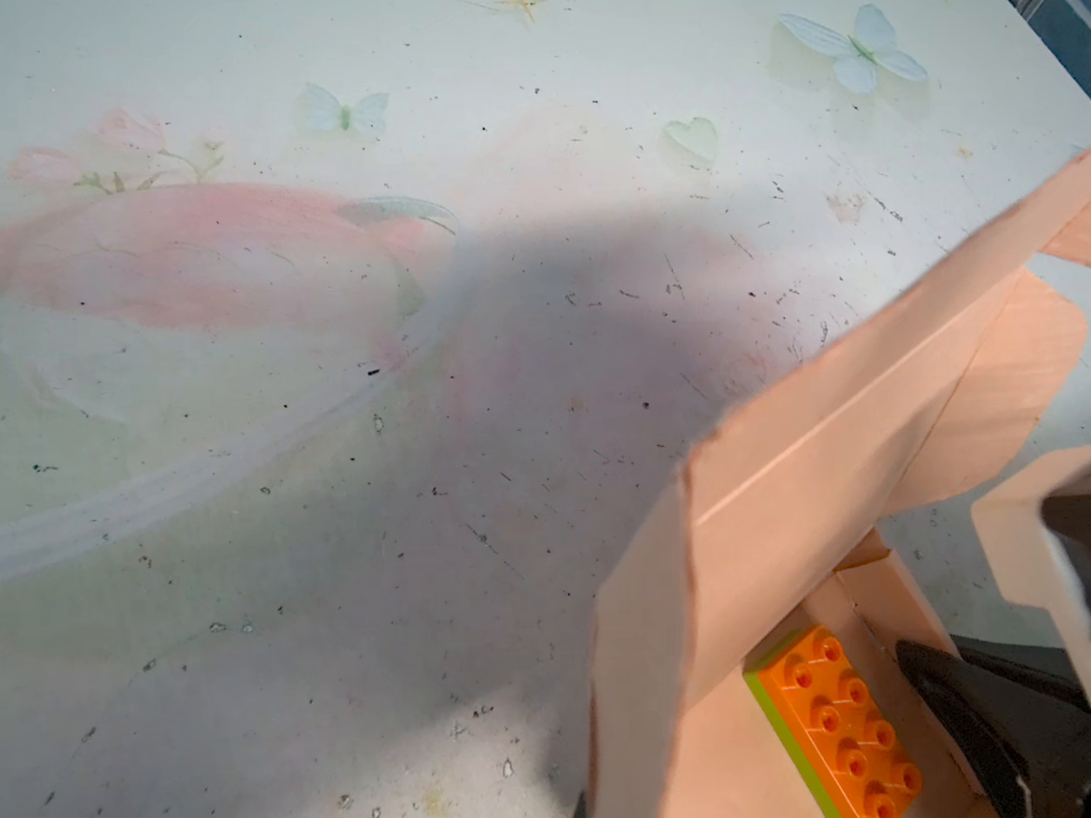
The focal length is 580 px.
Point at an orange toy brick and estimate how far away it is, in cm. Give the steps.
Location: (835, 735)
Edges: (794, 763), (880, 712)
Size in pixels = √((880 - 794)² + (763 - 712)²) = 100 px
Actual size ≈ 3.6 cm
Distance from the camera = focal length × actual size / size in pixels = 580 × 3.6 / 100 = 20.9 cm
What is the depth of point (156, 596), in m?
0.202
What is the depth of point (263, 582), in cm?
21.1
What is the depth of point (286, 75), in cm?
30.5
